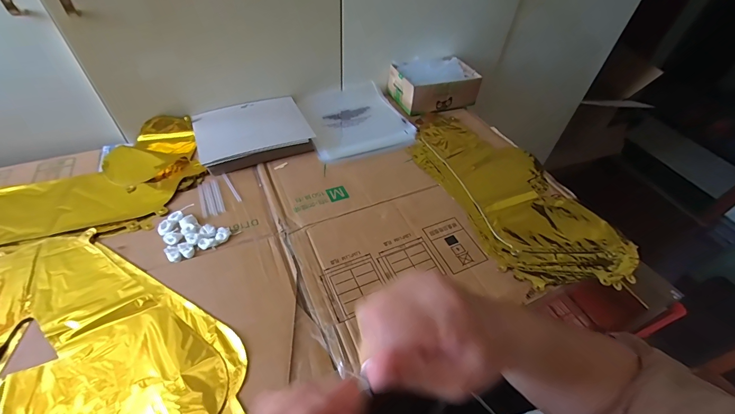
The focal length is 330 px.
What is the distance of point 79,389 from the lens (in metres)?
0.355

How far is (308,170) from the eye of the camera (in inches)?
24.22

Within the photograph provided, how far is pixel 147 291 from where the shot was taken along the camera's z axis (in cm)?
43.0

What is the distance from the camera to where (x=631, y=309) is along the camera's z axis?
831 mm

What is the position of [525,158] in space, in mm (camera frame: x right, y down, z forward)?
(337, -103, 696)

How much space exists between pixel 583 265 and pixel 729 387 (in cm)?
74.2

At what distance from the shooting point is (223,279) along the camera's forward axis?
0.453 meters

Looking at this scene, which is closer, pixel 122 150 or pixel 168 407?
pixel 168 407

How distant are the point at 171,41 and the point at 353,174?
0.431 m

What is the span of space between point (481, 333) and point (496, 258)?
0.358m

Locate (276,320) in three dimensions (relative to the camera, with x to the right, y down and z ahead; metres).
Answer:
(-0.116, 0.145, 0.418)

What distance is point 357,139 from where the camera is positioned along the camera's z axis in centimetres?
68.0

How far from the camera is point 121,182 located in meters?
0.564

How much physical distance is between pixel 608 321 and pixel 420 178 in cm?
72.5

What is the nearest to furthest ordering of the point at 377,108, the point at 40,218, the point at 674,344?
the point at 40,218
the point at 377,108
the point at 674,344

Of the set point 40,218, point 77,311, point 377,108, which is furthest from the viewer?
point 377,108

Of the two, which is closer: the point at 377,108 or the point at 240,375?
the point at 240,375

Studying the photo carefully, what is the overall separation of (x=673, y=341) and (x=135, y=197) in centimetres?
178.5

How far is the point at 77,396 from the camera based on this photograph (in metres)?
0.350

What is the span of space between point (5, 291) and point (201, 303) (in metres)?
0.252

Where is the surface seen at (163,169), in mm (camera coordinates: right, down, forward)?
(-371, -69, 592)

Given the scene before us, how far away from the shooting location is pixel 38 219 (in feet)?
1.663

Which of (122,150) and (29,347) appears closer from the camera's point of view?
(29,347)
